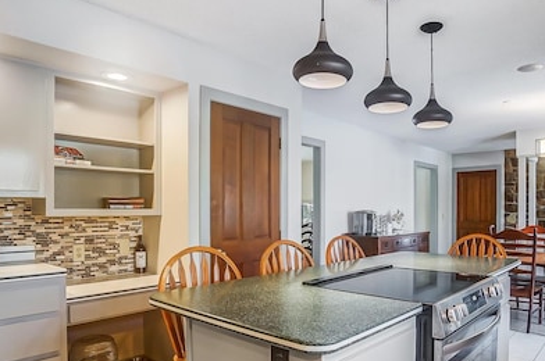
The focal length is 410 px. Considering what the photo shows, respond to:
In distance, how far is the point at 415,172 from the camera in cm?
701

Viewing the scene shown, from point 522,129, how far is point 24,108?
5836 millimetres

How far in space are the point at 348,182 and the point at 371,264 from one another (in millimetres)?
3166

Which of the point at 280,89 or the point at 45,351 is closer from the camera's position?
the point at 45,351

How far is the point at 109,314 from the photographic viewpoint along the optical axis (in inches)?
107

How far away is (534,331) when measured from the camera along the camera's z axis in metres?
3.87

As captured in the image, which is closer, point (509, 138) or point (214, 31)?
point (214, 31)

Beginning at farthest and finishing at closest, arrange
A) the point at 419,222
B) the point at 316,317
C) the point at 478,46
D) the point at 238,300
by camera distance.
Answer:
1. the point at 419,222
2. the point at 478,46
3. the point at 238,300
4. the point at 316,317

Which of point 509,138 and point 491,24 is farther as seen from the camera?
point 509,138

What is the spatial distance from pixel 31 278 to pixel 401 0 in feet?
8.51

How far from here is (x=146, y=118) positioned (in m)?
3.41

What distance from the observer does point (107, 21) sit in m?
2.76

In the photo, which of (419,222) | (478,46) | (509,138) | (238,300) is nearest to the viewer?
(238,300)

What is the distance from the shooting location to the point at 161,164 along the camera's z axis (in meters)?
3.26

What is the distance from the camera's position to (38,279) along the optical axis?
2426 millimetres

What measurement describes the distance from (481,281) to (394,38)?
1842mm

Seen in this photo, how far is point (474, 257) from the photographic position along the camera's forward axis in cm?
270

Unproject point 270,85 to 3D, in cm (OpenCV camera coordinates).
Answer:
(0, -79, 361)

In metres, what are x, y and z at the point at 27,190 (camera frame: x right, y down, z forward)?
(-1.44, 0.08, 2.67)

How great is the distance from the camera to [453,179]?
26.1 feet

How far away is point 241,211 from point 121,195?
3.01 feet

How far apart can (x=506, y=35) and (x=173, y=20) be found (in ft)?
7.34

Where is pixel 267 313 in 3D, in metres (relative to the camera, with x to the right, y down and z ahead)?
(-0.01, 0.45, 1.37)
